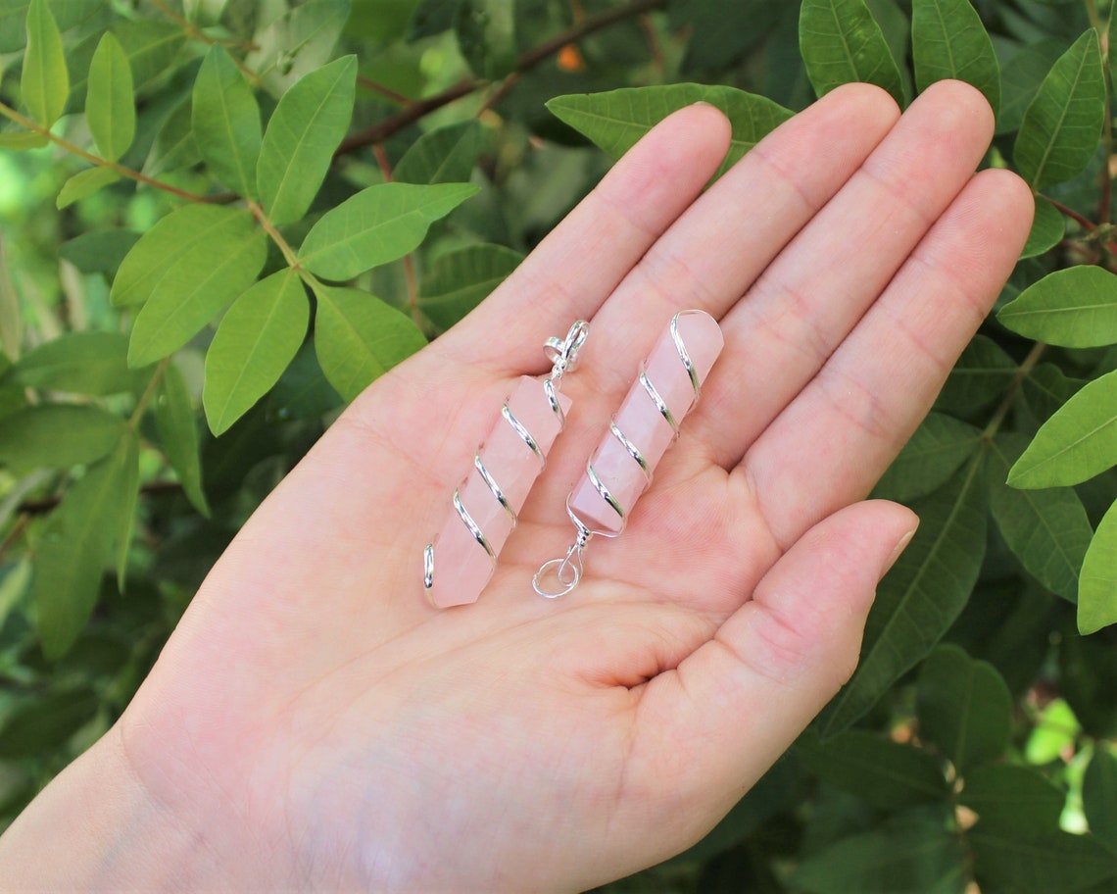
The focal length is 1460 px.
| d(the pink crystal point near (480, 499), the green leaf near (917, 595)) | 3 inches |
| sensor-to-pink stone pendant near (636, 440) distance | 10 inches |
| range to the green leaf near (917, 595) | 9 inches |
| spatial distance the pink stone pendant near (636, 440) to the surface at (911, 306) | 2 inches |
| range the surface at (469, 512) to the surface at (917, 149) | 4 inches |
